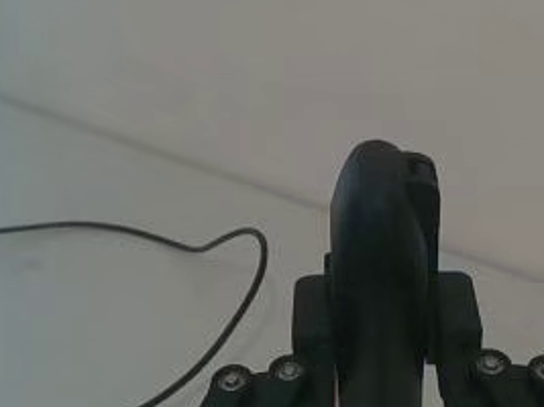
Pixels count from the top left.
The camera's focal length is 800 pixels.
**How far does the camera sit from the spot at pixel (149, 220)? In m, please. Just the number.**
0.694

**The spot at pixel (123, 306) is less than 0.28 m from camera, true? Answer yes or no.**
no

